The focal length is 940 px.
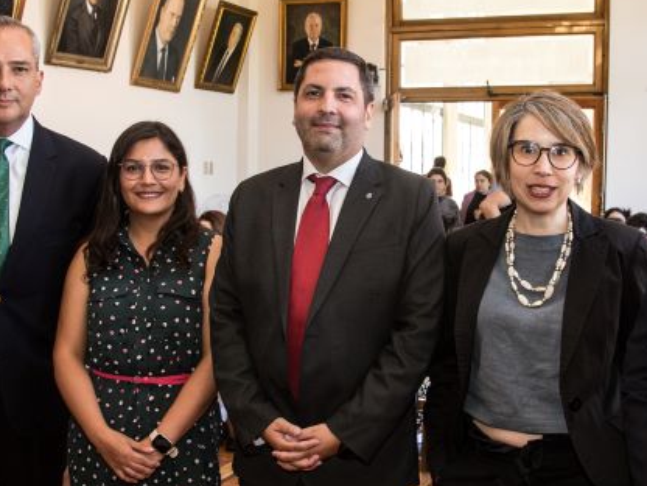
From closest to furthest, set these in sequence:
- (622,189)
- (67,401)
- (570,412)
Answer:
(570,412) → (67,401) → (622,189)

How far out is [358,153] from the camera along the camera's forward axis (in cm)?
242

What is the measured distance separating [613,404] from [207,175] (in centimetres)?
795

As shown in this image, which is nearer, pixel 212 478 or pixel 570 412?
pixel 570 412

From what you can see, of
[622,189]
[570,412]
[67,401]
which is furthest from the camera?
[622,189]

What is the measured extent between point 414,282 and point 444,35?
8.01 meters

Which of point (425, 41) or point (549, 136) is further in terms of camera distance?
point (425, 41)

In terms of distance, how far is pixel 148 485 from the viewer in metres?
2.36

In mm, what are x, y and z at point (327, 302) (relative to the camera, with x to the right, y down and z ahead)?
(9, 143, 2238)

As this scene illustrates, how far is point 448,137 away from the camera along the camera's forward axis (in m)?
10.3

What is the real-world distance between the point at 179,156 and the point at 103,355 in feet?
1.82

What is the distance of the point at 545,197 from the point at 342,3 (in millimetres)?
8377

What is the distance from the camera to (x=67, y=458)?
2.56 meters

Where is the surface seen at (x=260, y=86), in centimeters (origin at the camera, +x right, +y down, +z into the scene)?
(-70, -174, 1043)

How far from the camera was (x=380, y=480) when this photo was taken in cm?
222

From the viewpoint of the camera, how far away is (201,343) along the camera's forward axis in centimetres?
244

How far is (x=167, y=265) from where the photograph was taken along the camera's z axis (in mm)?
2446

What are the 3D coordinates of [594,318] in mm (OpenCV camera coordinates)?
(592, 165, 2043)

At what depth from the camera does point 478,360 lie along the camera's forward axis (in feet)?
7.07

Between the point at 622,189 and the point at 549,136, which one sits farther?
the point at 622,189

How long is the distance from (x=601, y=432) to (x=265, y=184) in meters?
1.03

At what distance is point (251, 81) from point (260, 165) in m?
0.93

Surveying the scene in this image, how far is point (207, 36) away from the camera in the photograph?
933 cm
